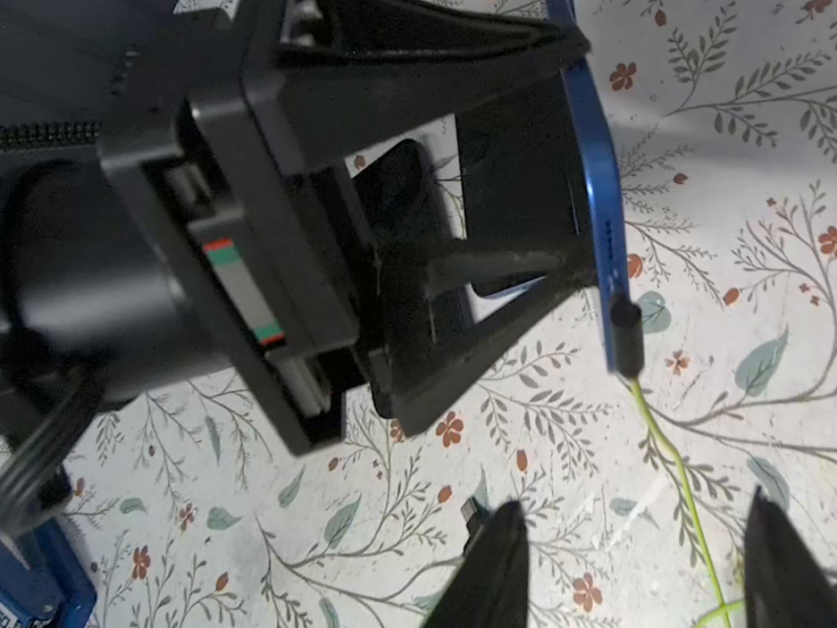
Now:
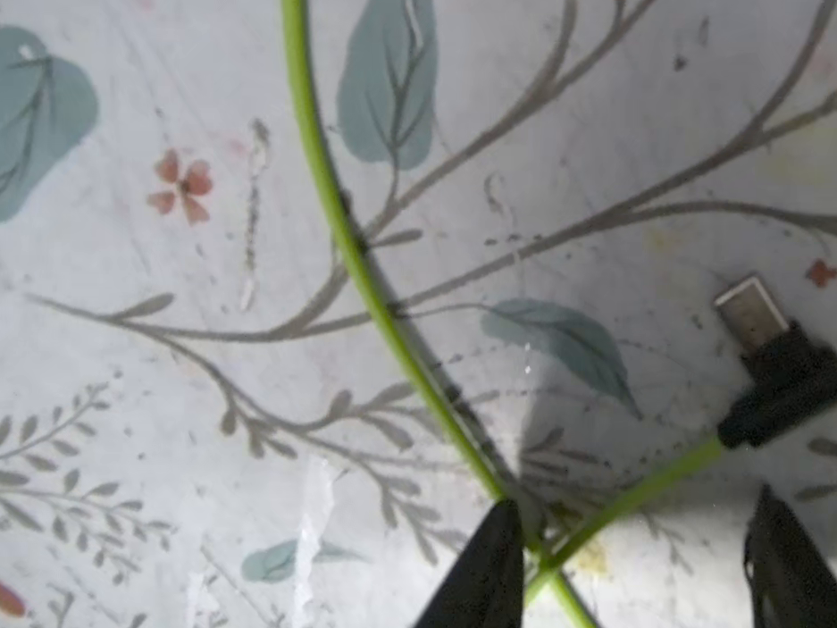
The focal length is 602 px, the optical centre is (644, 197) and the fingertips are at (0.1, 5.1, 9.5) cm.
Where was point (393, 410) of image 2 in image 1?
[700, 473]
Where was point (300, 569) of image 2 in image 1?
[631, 515]
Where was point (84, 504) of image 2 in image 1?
[575, 443]
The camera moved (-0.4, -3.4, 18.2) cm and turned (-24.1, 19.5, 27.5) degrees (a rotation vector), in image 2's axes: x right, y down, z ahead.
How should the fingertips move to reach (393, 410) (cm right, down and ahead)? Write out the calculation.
Match in image 1: (700, 473)
Lens distortion: small, but non-square pixels can throw off triangulation
Estimated depth ≈ 9.7 cm
Right of the camera ≈ -4.0 cm
Down from the camera ≈ 3.2 cm
From the fingertips = (right, down, depth) − fingertips = (-4.0, 3.2, 9.7) − (0.1, 5.1, 9.5) = (-4.1, -1.9, 0.2) cm
Between the fingers? maybe
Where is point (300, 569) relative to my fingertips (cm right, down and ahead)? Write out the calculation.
Match in image 1: (631, 515)
Lens distortion: small
Without the rotation = (631, 515) rotated by (24.1, -19.5, -27.5) degrees = (518, 268)
Shift in y = 268 − 569 = -301 px
Pixels from centre = 268 − 197 = 71 px
Depth = (focal length × move down − pixels from centre × move ahead) / shift = (602 × (-3.4) − 71 × 18.2) / (-301) = (-2046.8 − 1292.2) / (-301) = -3339 / (-301) = 11.1 cm
Right of the camera ≈ -6.3 cm
Down from the camera ≈ 6.4 cm
From the fingertips = (right, down, depth) − fingertips = (-6.3, 6.4, 11.1) − (0.1, 5.1, 9.5) = (-6.4, 1.3, 1.6) cm
Between the fingers? no
